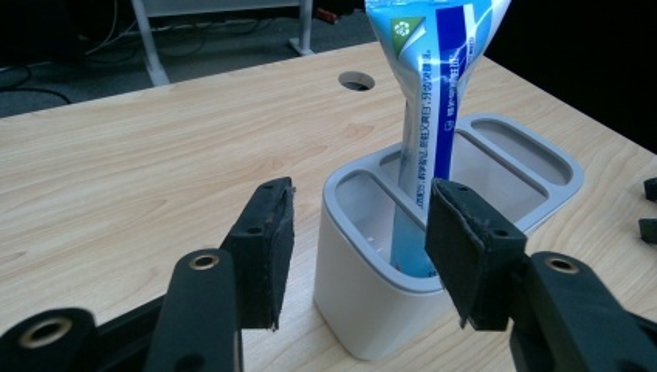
In the real scene, the tube seen at (x=433, y=92) and pixel (x=623, y=124) are separated by 635 mm, point to point.
Seen from the camera, pixel (x=623, y=124) lies at a depth of 569 mm.
Measured in 3D, the distance from pixel (x=546, y=272) to pixel (x=326, y=312) is 178 mm.
Relative to the tube seen at (x=433, y=92), pixel (x=338, y=84) is further back by 302 mm.
The camera sees pixel (x=381, y=276) at a depth of 137 mm.
The actual distance between pixel (x=338, y=84) and pixel (x=381, y=276) is close to 346 mm.
Taking pixel (x=47, y=347) as the reference, pixel (x=326, y=312) is farther away by 174 mm.
The distance between the lens and pixel (x=546, y=272) is 64 mm.
